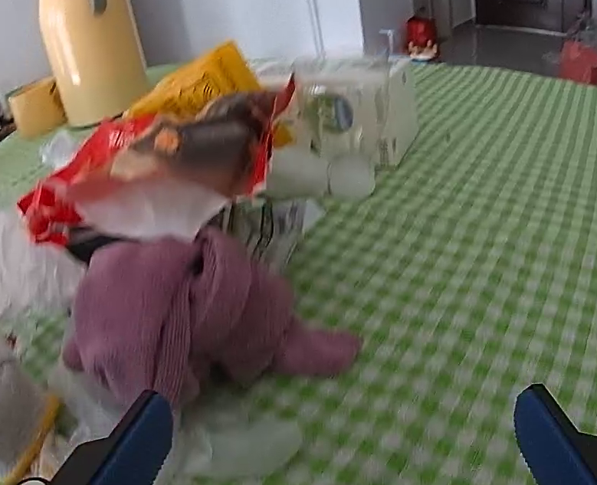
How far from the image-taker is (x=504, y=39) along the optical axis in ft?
11.989

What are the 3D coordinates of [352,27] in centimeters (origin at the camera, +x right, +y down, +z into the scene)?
(32.0, -136.6, 277.1)

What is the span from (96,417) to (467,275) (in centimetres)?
20.8

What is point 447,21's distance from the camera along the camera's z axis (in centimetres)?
380.2

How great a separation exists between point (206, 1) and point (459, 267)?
3.614 m

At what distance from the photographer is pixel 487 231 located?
282 millimetres

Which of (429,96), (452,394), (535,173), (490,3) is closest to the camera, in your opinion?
(452,394)

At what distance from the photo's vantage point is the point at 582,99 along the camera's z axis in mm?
444

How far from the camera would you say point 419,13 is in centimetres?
339.0

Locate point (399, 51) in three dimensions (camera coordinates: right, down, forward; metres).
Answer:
(0.658, -1.296, 2.958)

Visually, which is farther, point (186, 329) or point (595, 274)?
point (595, 274)

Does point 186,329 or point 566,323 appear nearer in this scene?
point 186,329

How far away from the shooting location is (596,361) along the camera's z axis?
186 millimetres

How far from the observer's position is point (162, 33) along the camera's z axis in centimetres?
365.2

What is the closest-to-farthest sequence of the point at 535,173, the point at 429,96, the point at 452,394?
the point at 452,394 → the point at 535,173 → the point at 429,96

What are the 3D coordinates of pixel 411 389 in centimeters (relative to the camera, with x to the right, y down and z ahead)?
(5.0, 6.6, 20.0)

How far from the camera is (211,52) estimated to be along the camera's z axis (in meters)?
0.283

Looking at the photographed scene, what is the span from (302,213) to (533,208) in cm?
16.2

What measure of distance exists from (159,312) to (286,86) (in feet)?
0.421

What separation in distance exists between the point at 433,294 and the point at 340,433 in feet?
0.314

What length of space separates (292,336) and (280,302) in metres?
0.019

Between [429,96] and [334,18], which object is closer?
[429,96]

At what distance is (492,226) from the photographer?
28.5 cm
